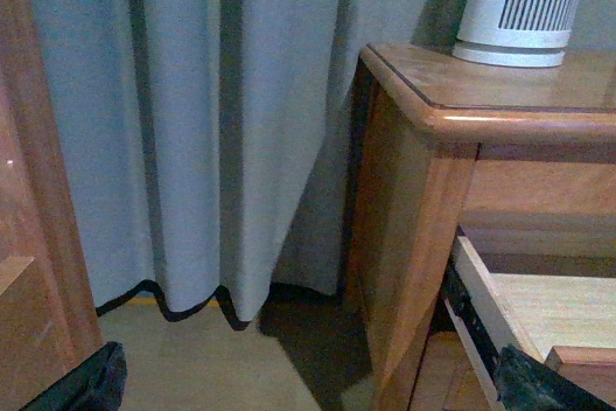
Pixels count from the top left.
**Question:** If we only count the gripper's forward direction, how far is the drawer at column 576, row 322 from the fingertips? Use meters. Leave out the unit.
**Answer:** 0.234

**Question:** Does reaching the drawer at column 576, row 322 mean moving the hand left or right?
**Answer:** right

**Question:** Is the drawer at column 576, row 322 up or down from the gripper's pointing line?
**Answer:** down

